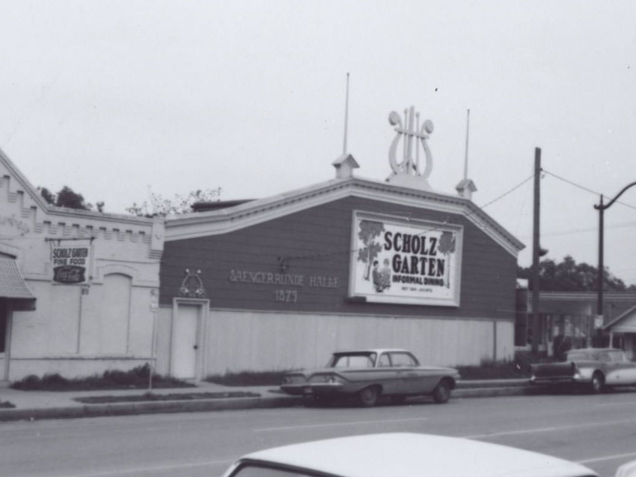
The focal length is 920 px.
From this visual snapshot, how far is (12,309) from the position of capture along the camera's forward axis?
2148cm

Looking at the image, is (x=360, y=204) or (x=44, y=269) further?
(x=360, y=204)

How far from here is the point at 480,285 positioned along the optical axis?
34.7 meters

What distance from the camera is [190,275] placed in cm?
2524

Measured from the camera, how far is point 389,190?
31.0m

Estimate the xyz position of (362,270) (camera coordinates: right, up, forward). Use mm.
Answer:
(1454, -1061, 30199)

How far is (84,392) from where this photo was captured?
69.0 ft

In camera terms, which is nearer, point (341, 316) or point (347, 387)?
point (347, 387)

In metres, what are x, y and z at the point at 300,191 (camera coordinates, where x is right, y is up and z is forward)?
(-0.55, 1.43, 28.24)

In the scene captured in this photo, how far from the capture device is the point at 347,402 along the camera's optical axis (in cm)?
2268

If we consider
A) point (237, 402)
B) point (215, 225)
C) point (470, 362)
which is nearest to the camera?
point (237, 402)

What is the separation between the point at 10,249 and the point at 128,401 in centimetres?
493

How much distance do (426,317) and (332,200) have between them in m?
6.17

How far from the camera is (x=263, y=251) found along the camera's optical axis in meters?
27.2

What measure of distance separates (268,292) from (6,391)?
29.4 ft

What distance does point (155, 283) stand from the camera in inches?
953

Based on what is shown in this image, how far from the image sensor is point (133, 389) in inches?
882

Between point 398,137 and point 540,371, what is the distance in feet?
29.7

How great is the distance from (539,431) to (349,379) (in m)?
5.89

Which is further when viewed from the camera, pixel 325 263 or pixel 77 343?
pixel 325 263

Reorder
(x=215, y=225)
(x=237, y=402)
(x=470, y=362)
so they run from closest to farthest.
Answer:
(x=237, y=402)
(x=215, y=225)
(x=470, y=362)

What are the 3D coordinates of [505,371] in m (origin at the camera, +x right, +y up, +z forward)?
(6.92, -4.89, 33.85)

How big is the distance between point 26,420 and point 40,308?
526cm
